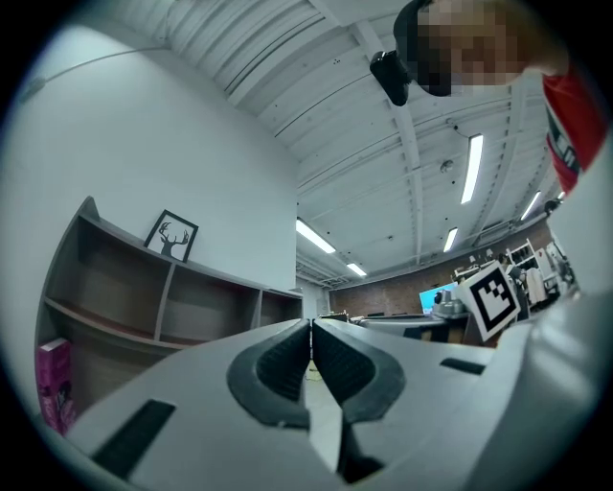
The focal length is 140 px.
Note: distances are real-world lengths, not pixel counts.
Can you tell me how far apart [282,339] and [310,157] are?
1972 millimetres

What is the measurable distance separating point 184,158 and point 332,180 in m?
1.81

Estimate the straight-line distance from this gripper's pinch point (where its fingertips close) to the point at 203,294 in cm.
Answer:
54.0

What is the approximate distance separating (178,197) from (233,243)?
0.32 m

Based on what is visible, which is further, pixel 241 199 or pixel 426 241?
pixel 426 241

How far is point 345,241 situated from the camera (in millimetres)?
3327

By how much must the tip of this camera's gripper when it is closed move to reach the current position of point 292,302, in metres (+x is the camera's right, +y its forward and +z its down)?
(-0.085, 0.619, 0.250)

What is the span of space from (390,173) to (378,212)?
837 millimetres

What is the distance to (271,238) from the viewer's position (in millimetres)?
881

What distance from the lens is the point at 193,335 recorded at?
1.223 feet

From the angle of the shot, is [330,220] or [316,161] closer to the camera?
[316,161]

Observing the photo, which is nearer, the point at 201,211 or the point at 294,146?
the point at 201,211

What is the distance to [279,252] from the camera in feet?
2.94

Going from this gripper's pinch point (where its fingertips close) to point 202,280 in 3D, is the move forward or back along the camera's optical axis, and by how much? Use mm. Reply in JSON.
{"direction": "forward", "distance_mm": 325}

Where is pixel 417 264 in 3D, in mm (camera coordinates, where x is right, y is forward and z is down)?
(3751, 4228, 658)

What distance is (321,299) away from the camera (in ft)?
15.69

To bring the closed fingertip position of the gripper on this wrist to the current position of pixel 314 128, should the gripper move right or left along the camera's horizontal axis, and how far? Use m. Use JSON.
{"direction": "right", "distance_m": 0.074}

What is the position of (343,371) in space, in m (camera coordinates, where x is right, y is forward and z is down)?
(0.021, 0.066, 0.072)

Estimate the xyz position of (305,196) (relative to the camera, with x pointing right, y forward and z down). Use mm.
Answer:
(-35, 2191, -765)

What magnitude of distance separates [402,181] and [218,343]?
2.62 metres

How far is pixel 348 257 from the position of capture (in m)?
4.01

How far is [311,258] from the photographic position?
3.92 meters

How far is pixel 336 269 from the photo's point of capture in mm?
4613

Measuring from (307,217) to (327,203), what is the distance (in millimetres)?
457

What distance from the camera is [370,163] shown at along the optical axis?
66.96 inches

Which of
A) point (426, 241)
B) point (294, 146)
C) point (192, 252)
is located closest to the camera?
point (192, 252)

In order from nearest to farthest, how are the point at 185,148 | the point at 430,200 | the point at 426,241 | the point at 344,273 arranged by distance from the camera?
the point at 185,148 < the point at 430,200 < the point at 426,241 < the point at 344,273
